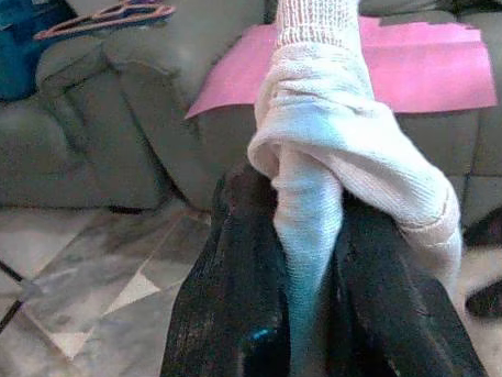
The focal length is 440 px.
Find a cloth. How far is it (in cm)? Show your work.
Location: (326, 140)
Edge pixels: (277, 193), (433, 167)
Apparent size = √((433 - 277)² + (193 - 167)²) = 158 px
Physical size ≈ 2.6 cm
Distance = focal length × physical size / apparent size = 440 × 2.6 / 158 = 7.2 cm
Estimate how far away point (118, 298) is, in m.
1.068
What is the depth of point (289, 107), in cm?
7.4
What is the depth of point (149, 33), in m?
0.958
